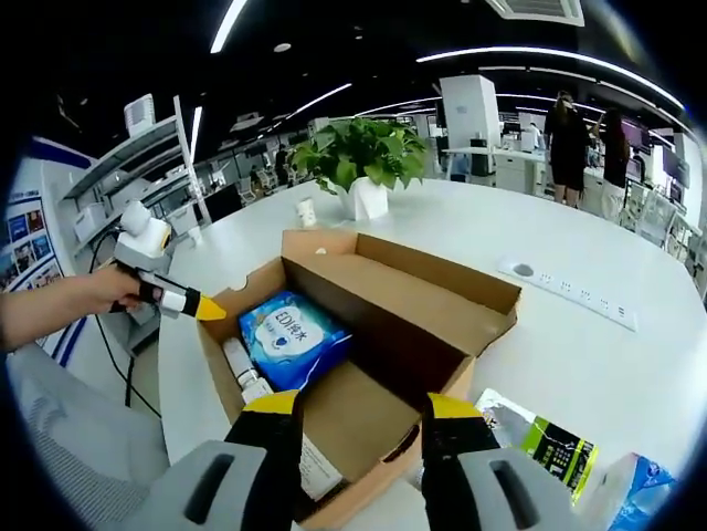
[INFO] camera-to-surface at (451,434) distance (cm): 6.9
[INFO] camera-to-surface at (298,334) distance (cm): 26.7
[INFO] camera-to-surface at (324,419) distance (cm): 20.6
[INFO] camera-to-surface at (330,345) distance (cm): 24.1
